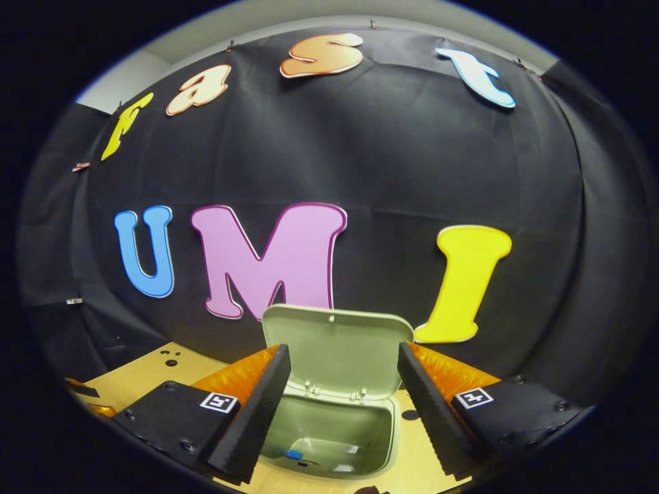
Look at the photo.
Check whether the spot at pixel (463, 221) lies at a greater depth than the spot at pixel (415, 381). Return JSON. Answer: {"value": true}
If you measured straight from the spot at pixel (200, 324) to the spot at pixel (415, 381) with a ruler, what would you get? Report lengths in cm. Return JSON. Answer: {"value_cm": 62.7}
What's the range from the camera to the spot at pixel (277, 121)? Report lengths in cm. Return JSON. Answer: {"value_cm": 36.6}
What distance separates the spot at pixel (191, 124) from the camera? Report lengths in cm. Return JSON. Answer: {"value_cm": 38.7}
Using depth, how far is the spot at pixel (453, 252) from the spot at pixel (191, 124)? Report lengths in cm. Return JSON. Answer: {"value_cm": 67.6}
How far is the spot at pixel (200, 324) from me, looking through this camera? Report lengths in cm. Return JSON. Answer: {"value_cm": 52.4}
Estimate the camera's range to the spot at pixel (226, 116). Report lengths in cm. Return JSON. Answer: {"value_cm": 37.6}
